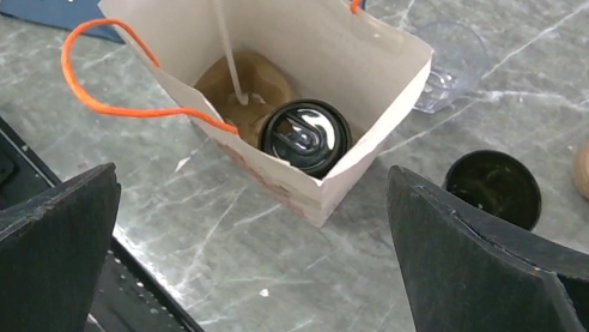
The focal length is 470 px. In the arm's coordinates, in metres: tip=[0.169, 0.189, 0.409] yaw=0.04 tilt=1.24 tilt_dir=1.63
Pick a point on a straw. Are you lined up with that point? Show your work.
Straw: pixel (225, 32)
Where the gripper would land if it went straight down: (293, 266)
Error right in the picture ≈ -0.062 m
Error up in the picture ≈ 0.228 m
Picture right, in the arm's axes = (cos(yaw), sin(yaw)) = (cos(0.04), sin(0.04)) = (0.999, 0.040)
Picture up, in the arm's axes = (-sin(yaw), cos(yaw)) = (-0.040, 0.999)
Move = error right · picture right + error up · picture up = -0.062 · (0.999, 0.040) + 0.228 · (-0.040, 0.999) = (-0.071, 0.225) m
Target = tip + move = (0.169, 0.189) + (-0.071, 0.225) = (0.098, 0.414) m
Length of the move = √((-0.071)² + 0.225²) = 0.236 m
Lined up (within 0.02 m)? 0.236 ≥ 0.02, so no
